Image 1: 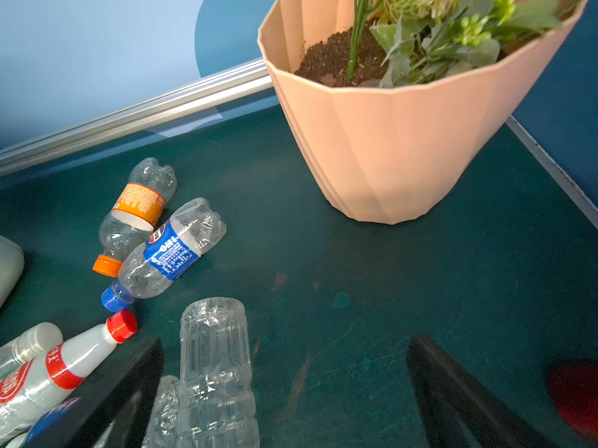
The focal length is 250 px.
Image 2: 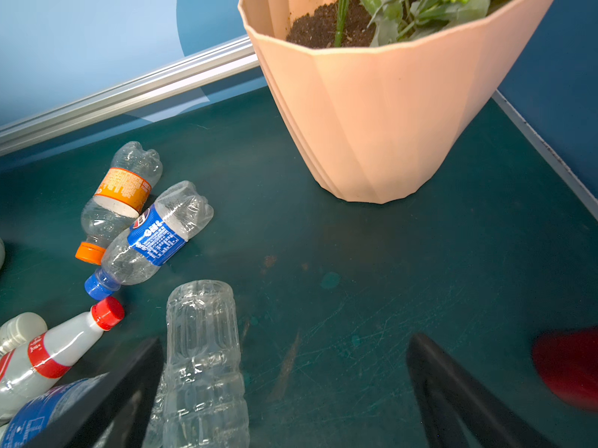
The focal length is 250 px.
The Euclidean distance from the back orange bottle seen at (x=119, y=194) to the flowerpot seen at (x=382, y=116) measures thirty-two centimetres.
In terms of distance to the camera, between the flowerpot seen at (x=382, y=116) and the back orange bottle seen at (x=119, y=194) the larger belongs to the back orange bottle.
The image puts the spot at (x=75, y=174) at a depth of forty-two centimetres.
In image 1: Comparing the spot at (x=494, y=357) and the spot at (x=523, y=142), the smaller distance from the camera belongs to the spot at (x=494, y=357).
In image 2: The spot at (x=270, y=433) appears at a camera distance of twenty-two centimetres.
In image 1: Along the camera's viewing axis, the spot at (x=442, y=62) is seventeen centimetres out.
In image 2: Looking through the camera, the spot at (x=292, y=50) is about thirteen centimetres away.
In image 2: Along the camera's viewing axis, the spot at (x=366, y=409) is twenty-two centimetres out.
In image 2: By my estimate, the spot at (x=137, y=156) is thirty-two centimetres from the camera.
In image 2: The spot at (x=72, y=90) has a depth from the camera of thirty-six centimetres.
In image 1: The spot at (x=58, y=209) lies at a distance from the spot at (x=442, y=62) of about sixty centimetres.
